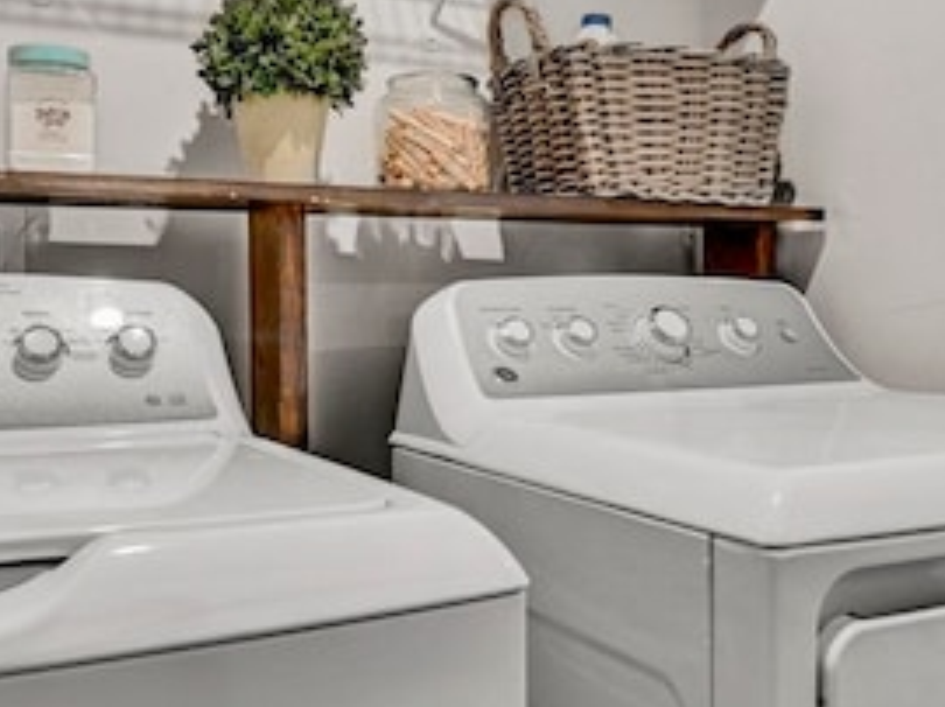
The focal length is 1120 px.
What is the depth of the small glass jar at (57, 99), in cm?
124.2
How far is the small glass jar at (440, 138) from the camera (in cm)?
143.9
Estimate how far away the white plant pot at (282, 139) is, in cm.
134.1
